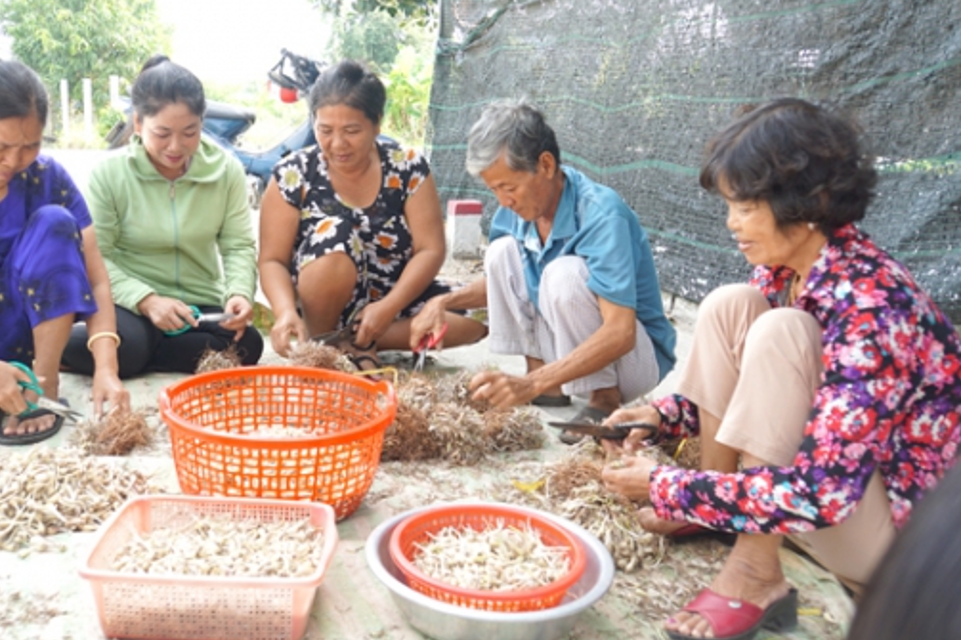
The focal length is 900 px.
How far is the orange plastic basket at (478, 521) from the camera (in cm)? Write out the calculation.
Opposite edges: (388, 547), (586, 566)
True size ≈ 40.4 cm
Size in pixels = √((586 − 388)² + (566 − 547)²) = 199 px
Depth = focal length × true size / size in pixels = 900 × 40.4 / 199 = 182.7 cm
